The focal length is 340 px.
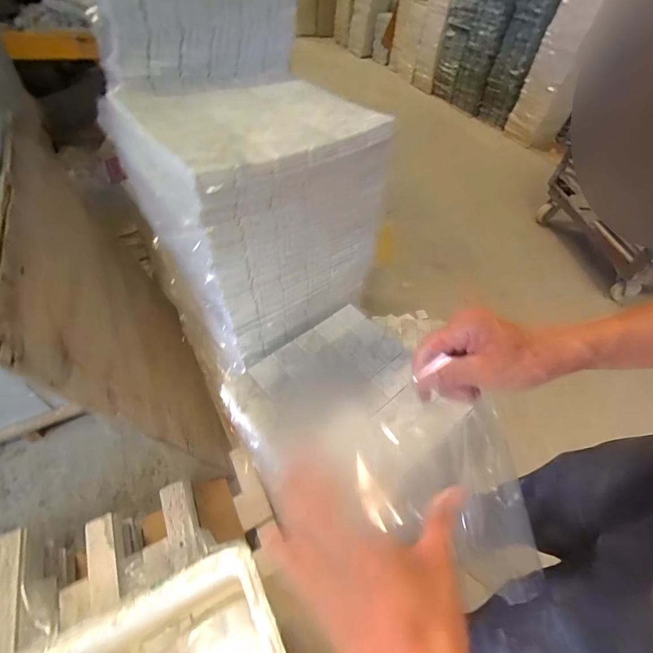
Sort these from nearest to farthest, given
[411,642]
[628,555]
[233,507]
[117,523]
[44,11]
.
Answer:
[411,642] → [628,555] → [117,523] → [233,507] → [44,11]

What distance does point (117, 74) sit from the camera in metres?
0.55

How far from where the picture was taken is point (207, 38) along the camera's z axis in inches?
21.42

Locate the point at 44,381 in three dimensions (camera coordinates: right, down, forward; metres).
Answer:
(-0.380, 0.074, 0.462)

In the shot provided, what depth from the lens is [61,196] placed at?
761 millimetres

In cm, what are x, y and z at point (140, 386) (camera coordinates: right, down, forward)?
(-37.4, 12.1, 68.9)

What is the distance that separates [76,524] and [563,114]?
3.13 metres

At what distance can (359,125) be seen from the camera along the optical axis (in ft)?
1.51

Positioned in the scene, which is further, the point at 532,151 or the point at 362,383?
the point at 532,151

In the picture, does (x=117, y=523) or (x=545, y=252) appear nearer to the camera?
(x=117, y=523)

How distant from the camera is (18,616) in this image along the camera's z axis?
1.847 feet

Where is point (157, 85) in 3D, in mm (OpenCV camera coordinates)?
(-282, -402, 571)

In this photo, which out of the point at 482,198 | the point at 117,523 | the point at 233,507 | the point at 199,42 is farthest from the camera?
the point at 482,198

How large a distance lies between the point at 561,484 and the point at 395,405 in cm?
25.7

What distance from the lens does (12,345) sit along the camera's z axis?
0.42 m

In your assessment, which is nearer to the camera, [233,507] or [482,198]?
[233,507]

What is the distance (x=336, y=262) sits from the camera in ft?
1.95

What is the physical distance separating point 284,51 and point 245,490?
0.98 metres

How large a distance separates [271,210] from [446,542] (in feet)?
1.29

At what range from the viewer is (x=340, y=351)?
0.62 m

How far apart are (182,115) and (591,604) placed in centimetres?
73.3

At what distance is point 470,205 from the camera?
2017mm

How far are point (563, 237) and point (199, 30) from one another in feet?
6.48
